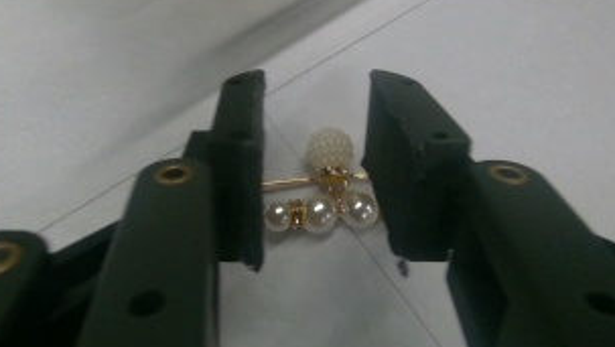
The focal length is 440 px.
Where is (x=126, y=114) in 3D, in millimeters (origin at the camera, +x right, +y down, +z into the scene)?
(-48, -16, 114)

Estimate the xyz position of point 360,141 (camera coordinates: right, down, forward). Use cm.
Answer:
(1.4, -0.9, 12.1)

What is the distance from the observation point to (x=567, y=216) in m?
0.06

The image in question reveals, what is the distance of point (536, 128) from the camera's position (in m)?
0.13

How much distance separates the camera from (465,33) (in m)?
0.14

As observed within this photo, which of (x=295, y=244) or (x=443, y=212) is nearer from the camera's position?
(x=443, y=212)

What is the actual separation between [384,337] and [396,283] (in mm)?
13

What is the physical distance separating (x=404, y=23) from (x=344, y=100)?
0.03 meters

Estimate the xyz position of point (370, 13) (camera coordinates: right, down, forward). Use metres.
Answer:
(0.019, -0.049, 0.134)

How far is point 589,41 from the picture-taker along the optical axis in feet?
0.46

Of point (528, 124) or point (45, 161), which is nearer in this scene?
point (45, 161)

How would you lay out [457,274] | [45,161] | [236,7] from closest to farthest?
1. [457,274]
2. [45,161]
3. [236,7]

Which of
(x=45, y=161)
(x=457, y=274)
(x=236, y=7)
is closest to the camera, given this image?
(x=457, y=274)

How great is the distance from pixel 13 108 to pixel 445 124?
107 millimetres

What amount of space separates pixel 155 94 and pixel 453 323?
3.79 inches

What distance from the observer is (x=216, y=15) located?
127 millimetres

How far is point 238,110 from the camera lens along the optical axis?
0.273 feet

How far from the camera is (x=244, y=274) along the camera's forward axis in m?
0.11

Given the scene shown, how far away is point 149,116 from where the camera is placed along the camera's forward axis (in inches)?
4.52

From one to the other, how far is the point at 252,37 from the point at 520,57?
3.22 inches

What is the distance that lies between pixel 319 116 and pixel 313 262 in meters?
0.04

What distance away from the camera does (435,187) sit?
0.07 meters

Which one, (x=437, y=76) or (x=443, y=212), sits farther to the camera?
(x=437, y=76)
